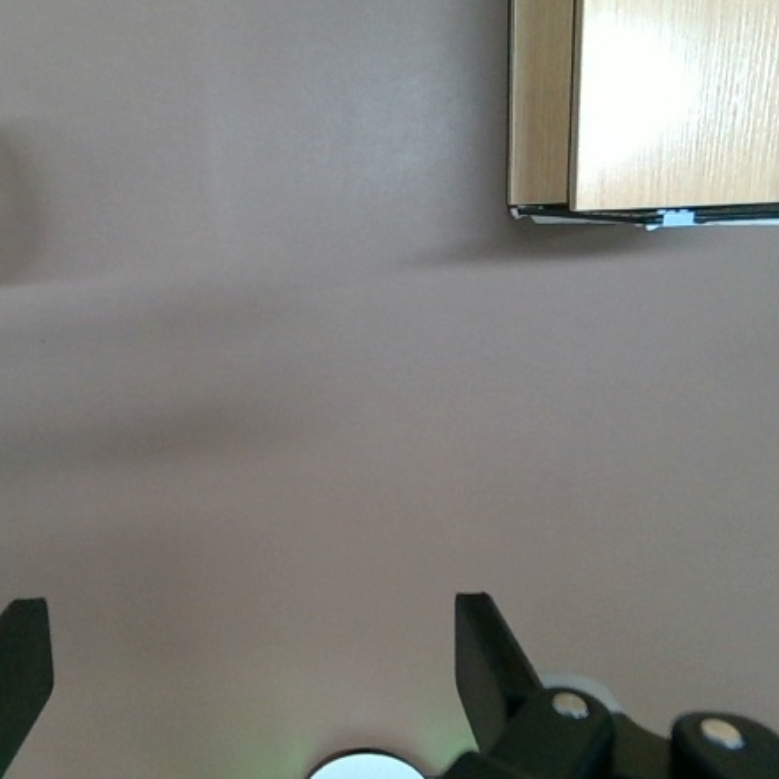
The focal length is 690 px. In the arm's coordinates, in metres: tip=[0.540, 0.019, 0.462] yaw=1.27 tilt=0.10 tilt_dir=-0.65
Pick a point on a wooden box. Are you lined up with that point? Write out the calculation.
Wooden box: pixel (687, 70)
Spot straight below the gripper: (310, 300)
Error right in the image ≈ 0.241 m
Error up in the image ≈ 0.163 m
Image right, in the arm's axes = (cos(yaw), sin(yaw)) = (cos(1.27), sin(1.27)) = (0.296, 0.955)
Image up, in the arm's axes = (-sin(yaw), cos(yaw)) = (-0.955, 0.296)
Move = error right × image right + error up × image up = 0.241 × (0.296, 0.955) + 0.163 × (-0.955, 0.296) = (-0.084, 0.278) m
Goal = tip + move = (0.540, 0.019) + (-0.084, 0.278) = (0.456, 0.297) m
Length of the move = √((-0.084)² + 0.278²) = 0.290 m
Lined up (within 0.02 m)? 0.290 ≥ 0.02, so no
